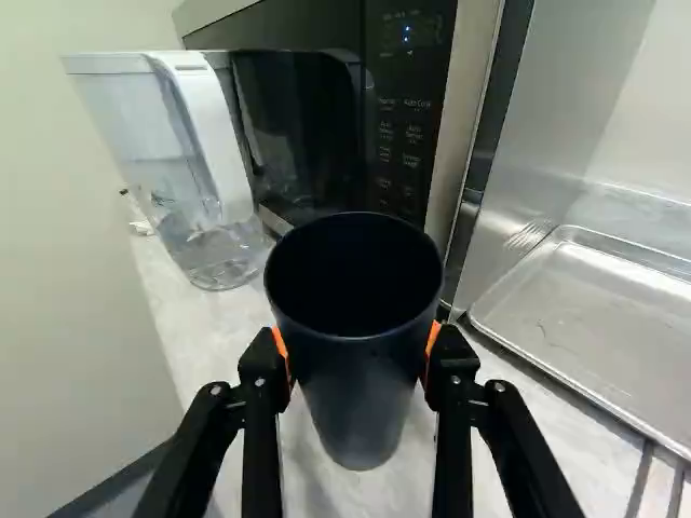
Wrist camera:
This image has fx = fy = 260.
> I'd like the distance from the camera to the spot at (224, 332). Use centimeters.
29.3 centimeters
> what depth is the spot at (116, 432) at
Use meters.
0.765 meters
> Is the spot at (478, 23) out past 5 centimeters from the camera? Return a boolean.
True
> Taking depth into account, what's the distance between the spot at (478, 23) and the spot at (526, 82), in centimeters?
4.7 centimeters
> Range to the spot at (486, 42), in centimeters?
11.4 centimeters
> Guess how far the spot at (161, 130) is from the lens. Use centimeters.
22.0 centimeters
